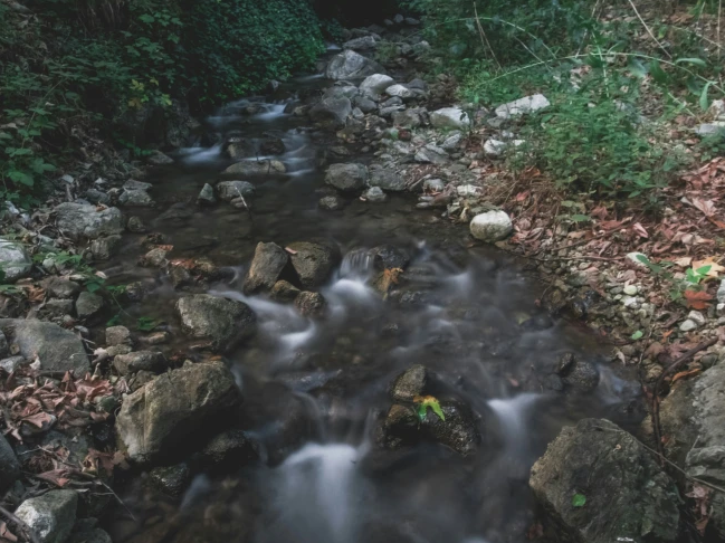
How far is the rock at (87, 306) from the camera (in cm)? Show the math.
Edge pixels: (74, 304), (104, 304)
Actual size ≈ 22.7 cm
Size in the image = 104 − 74 = 30 px
Focal length ≈ 530 px
Depth = focal length × actual size ÷ size in the image = 530 × 22.7 ÷ 30 = 401.0 cm
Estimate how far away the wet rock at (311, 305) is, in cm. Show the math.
Edge pixels: (293, 304), (326, 304)
Actual size ≈ 27.5 cm
Size in the image = 326 − 293 = 33 px
Depth = focal length × actual size ÷ size in the image = 530 × 27.5 ÷ 33 = 441.7 cm
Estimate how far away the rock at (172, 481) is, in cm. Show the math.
Edge pixels: (149, 476), (190, 476)
Actual size ≈ 23.6 cm
Size in the image = 190 − 149 = 41 px
Depth = focal length × actual size ÷ size in the image = 530 × 23.6 ÷ 41 = 305.1 cm
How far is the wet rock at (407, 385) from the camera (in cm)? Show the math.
Edge pixels: (410, 366), (410, 401)
Actual size ≈ 23.2 cm
Size in the image = 401 − 366 = 35 px
Depth = focal length × actual size ÷ size in the image = 530 × 23.2 ÷ 35 = 351.3 cm
